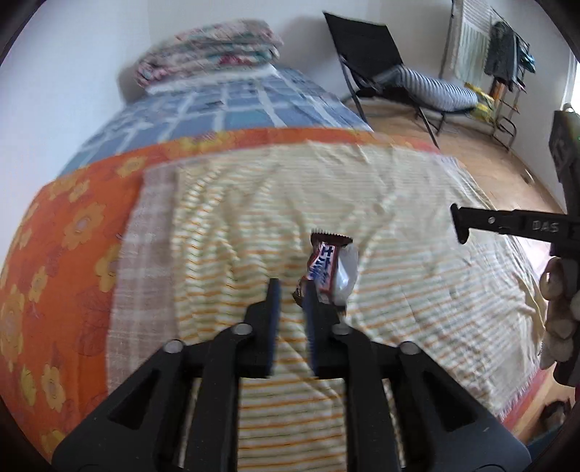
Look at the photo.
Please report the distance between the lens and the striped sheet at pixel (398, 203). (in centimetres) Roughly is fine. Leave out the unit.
28
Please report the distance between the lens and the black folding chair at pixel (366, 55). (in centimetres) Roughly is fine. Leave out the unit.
104
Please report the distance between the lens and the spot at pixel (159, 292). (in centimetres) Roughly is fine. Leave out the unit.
18
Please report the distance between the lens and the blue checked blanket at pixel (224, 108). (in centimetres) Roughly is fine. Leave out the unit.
59
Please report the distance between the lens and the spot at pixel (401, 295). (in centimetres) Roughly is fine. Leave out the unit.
19
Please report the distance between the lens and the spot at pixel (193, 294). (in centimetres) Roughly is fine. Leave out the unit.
18
